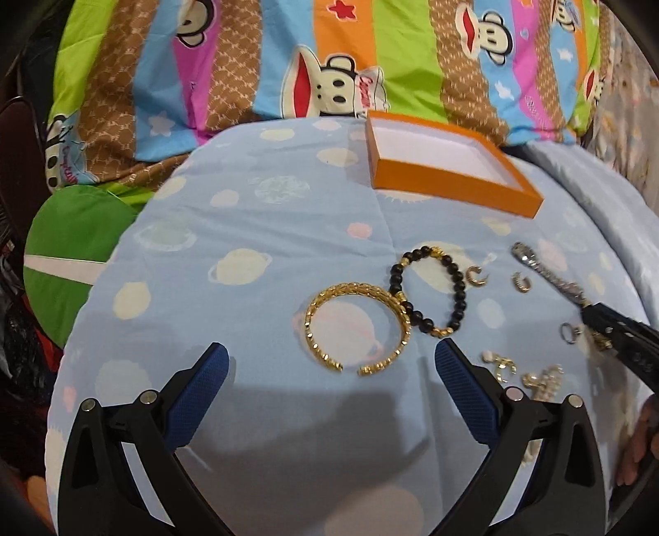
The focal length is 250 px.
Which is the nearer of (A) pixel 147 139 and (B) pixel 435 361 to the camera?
(B) pixel 435 361

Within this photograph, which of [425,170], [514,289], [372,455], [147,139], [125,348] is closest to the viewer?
[372,455]

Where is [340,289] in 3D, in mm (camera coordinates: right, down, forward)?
(7, 13, 156)

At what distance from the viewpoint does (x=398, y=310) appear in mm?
146

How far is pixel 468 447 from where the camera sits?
0.307 feet

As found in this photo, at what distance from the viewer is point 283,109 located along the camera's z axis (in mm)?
414

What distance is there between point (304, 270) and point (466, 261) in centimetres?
12.5

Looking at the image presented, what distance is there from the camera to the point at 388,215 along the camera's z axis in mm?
209

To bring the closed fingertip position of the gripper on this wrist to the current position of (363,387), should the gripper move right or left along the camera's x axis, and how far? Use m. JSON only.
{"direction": "right", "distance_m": 0.018}

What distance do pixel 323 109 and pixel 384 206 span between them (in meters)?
0.320

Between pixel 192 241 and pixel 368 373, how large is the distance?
0.162 m

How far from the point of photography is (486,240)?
0.194 metres

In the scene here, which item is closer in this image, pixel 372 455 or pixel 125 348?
pixel 372 455

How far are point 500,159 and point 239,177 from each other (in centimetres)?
36.3

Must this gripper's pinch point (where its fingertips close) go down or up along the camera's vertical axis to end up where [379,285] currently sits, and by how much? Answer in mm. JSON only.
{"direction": "up", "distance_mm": 24}

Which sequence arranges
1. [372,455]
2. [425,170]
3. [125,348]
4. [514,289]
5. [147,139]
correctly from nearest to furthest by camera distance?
[372,455], [125,348], [514,289], [425,170], [147,139]

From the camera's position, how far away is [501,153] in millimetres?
290

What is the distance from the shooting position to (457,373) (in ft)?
0.280

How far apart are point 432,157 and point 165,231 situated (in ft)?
1.080

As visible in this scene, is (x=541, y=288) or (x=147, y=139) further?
(x=147, y=139)

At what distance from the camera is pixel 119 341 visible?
0.121 m

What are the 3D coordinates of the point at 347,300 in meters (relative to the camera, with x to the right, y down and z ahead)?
(0.011, 0.020, 0.154)

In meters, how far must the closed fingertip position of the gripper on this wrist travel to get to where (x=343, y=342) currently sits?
0.012

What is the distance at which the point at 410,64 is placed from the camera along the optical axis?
387 millimetres

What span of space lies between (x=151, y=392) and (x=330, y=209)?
0.186 metres

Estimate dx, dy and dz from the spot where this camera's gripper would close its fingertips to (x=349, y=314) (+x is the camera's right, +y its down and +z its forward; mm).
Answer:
(12, -7, 17)

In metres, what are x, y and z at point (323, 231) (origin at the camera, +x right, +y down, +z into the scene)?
(-0.005, -0.027, 0.193)
